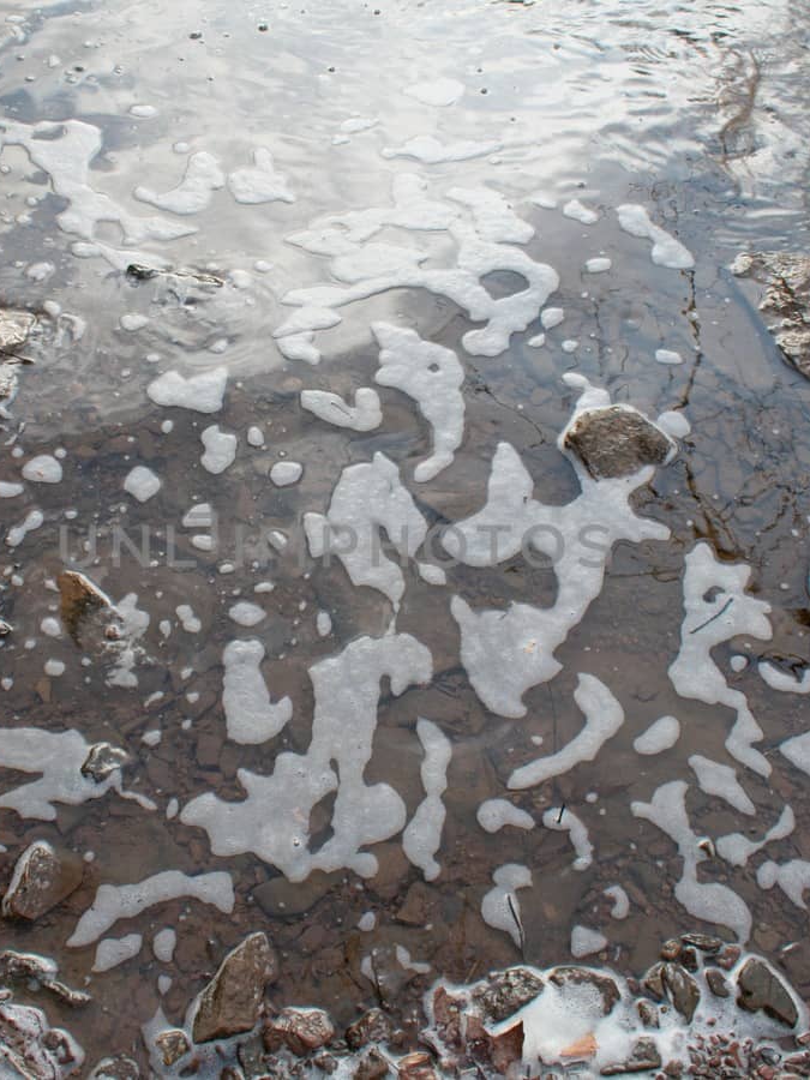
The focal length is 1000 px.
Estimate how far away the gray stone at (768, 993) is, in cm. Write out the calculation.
Endpoints: (735, 981), (798, 1006)
Physical span: about 16.2 cm
Span in the image = sqrt((798 - 735)^2 + (1006 - 981)^2) = 68 px
Depth = focal length * physical span / span in the image = 1000 * 16.2 / 68 = 238.2 cm
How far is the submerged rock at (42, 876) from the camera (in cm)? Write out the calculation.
Endpoints: (51, 843), (18, 921)
Physical span: about 21.4 cm
Span in the image = sqrt((51 - 18)^2 + (921 - 843)^2) = 85 px
Depth = focal length * physical span / span in the image = 1000 * 21.4 / 85 = 251.8 cm
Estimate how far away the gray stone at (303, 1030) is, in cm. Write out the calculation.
Endpoints: (263, 1030), (336, 1030)
Physical span: about 16.8 cm
Span in the image = 336 - 263 = 73 px
Depth = focal length * physical span / span in the image = 1000 * 16.8 / 73 = 230.1 cm
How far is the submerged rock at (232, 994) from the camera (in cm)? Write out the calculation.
Endpoints: (262, 932), (211, 1041)
Physical span: about 28.2 cm
Span in the image = sqrt((262 - 211)^2 + (1041 - 932)^2) = 120 px
Depth = focal length * physical span / span in the image = 1000 * 28.2 / 120 = 235.0 cm
